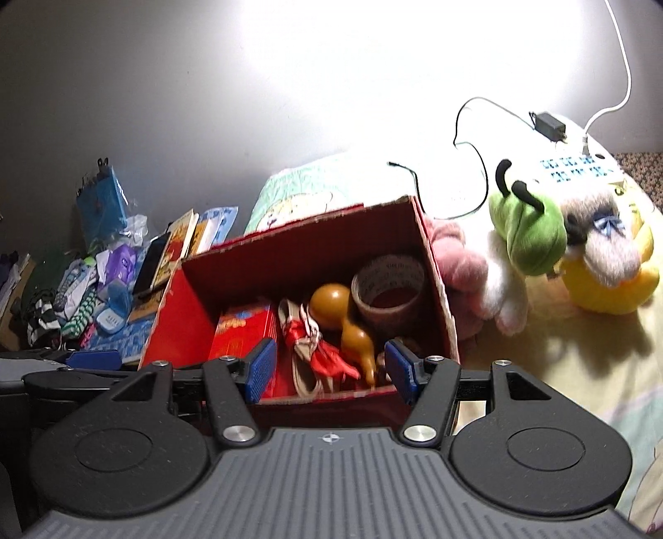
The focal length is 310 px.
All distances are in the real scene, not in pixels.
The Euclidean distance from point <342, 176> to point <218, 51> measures 39.7 cm.
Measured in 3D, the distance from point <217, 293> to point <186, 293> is 5.0 cm.
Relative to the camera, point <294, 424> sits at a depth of 22.1 cm.
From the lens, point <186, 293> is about 36.0 cm away.
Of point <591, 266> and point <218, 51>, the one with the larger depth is point <218, 51>.
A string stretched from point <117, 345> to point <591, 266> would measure 79.0 cm.
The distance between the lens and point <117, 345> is 53.1 cm.
